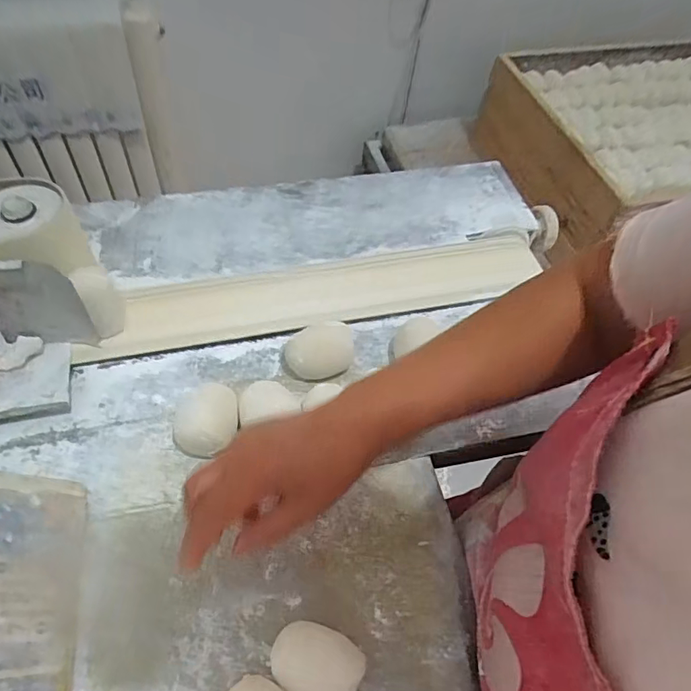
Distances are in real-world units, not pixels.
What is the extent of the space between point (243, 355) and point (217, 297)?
7.7 cm

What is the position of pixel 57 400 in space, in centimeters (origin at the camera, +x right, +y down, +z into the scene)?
(-25.7, 5.0, 43.4)

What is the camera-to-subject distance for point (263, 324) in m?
0.519

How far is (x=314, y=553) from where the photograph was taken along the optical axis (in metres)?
0.389

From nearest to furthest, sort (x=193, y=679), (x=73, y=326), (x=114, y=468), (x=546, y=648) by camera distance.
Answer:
(x=546, y=648), (x=193, y=679), (x=114, y=468), (x=73, y=326)

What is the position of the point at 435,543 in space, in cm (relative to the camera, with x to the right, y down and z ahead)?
(7.4, 16.5, 40.3)

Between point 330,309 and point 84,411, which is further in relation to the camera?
point 330,309

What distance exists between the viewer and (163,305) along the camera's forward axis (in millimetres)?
526

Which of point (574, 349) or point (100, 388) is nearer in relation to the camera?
point (574, 349)

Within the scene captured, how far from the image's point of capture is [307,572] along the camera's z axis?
1.253ft

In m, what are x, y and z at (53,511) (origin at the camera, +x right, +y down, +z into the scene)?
(-0.223, 0.127, 0.362)

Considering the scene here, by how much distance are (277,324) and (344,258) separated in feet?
0.416

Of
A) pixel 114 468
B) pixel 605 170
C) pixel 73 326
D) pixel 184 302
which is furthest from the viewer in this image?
pixel 605 170

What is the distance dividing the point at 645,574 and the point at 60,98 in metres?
1.265

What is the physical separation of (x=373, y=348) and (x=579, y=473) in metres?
0.296

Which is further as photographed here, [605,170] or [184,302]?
[605,170]

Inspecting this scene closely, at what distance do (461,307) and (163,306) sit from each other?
31.5cm

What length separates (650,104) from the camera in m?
1.283

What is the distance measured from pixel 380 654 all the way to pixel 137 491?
23.5cm

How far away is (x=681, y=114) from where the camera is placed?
125.6 centimetres

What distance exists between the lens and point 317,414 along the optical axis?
32.5 cm

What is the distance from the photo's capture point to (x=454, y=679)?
347 millimetres

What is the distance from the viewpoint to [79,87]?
1049 mm
